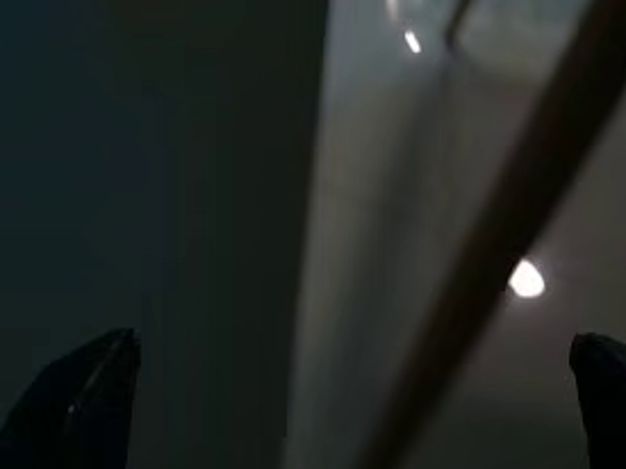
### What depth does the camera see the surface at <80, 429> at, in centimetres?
9 centimetres

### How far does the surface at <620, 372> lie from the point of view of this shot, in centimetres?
10 centimetres

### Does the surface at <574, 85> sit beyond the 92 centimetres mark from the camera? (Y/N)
N

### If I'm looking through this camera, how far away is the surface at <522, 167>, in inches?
23 inches

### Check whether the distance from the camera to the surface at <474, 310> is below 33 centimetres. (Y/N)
N

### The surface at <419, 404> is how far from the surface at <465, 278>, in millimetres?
144 millimetres

